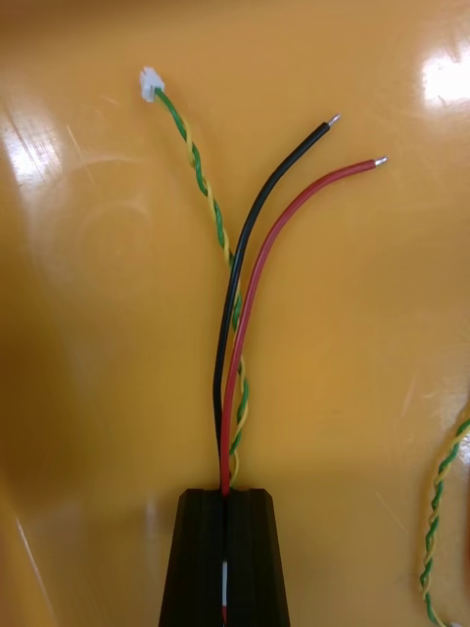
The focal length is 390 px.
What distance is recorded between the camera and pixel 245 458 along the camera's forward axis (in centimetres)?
9.8

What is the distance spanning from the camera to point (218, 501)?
9.6cm

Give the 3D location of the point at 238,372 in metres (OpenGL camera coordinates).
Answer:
(0.003, -0.014, -0.092)

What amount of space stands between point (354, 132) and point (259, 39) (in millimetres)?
26

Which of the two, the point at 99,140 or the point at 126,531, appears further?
the point at 126,531

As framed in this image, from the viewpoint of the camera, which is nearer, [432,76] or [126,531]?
[432,76]

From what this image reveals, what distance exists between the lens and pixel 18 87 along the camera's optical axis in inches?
3.10

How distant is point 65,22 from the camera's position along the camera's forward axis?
0.076m

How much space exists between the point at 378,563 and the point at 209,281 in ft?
0.293

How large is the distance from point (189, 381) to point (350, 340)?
3.9 cm

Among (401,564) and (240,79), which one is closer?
(240,79)

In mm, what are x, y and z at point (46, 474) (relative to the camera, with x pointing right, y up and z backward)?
(-47, -43, -101)

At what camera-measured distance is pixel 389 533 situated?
0.333ft

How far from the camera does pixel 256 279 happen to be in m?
0.085

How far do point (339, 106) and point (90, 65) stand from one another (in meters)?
0.051

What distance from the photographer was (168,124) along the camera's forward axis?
0.080 meters

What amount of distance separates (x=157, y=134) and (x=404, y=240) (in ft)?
0.188

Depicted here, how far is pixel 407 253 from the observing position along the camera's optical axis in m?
0.084

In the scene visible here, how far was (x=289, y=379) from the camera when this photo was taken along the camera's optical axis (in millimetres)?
92

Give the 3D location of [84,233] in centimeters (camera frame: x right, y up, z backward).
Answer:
(-3.1, 1.8, -8.6)

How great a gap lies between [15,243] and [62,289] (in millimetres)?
14
